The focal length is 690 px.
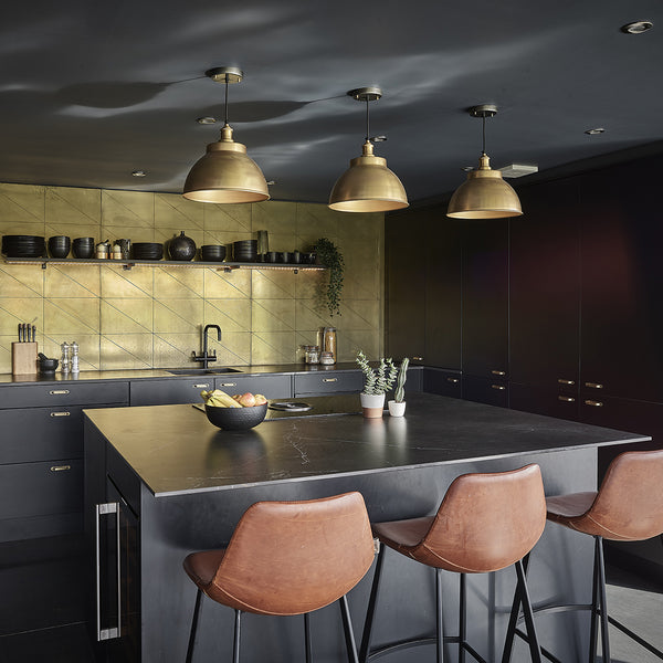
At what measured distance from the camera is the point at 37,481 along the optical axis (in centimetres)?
444

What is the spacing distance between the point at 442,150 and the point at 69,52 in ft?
7.46

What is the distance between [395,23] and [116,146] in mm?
2256

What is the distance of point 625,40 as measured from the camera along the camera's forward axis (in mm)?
2408

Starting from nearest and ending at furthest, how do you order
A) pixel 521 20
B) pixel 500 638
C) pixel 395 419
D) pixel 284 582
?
pixel 284 582
pixel 521 20
pixel 500 638
pixel 395 419

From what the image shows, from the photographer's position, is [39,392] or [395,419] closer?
[395,419]

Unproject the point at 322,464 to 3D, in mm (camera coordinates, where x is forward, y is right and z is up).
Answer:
(2234, -31, -434)

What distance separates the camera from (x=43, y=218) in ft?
16.9

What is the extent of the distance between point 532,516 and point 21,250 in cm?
413

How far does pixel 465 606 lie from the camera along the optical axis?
2512 mm

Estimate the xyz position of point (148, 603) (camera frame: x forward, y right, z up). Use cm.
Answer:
(215, -57, -86)

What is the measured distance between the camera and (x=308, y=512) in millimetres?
1779

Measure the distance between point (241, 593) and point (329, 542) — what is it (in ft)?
0.87

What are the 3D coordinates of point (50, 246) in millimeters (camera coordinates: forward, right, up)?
(5012, -2057, 618)

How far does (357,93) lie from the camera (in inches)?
117

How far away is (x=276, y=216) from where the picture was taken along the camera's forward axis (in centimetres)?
594

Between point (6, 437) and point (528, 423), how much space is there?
10.7 ft

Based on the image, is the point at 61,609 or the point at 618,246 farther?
the point at 618,246

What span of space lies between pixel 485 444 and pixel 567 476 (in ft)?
1.68

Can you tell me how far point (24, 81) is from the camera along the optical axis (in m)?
2.85

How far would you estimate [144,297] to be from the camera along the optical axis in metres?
5.50

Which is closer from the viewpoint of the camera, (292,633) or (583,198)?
(292,633)

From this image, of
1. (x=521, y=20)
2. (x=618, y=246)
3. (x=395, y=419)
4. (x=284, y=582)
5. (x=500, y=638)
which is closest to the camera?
(x=284, y=582)
